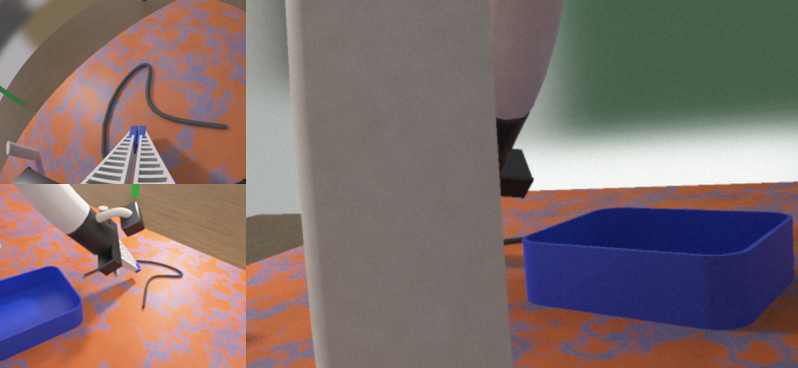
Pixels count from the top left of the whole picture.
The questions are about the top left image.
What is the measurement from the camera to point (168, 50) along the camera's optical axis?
18.0 cm

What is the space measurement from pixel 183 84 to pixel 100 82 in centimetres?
12.8

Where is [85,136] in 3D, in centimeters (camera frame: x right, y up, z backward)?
(-5.5, -6.4, -16.2)

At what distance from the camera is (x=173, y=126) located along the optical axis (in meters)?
0.125

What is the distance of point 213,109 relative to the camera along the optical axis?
0.113 m

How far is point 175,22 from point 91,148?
0.925ft

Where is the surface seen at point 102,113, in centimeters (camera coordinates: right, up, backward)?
(-3.0, -3.0, -17.1)

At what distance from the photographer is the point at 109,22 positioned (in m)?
1.956

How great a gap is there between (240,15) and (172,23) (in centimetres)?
20.7

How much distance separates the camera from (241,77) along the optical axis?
110 millimetres

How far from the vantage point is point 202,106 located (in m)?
0.121

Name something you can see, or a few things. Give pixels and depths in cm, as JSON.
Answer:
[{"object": "cylinder", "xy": [24, 150], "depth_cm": 15.2}]

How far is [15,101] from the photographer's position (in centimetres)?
169.4

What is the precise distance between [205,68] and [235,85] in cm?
5.1

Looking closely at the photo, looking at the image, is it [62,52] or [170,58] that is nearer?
[170,58]

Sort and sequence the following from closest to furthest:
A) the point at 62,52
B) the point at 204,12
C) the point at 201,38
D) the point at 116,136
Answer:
1. the point at 116,136
2. the point at 201,38
3. the point at 204,12
4. the point at 62,52

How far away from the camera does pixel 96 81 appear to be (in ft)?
0.674

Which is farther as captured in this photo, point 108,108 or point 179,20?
point 179,20
